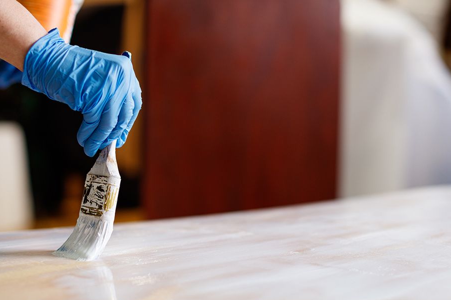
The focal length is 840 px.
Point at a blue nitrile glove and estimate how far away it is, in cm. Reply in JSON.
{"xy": [86, 88], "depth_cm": 84.3}
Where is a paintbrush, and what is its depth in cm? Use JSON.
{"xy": [95, 210], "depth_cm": 83.0}
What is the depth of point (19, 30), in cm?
82.6
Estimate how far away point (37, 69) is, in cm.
83.6
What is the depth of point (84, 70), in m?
0.845
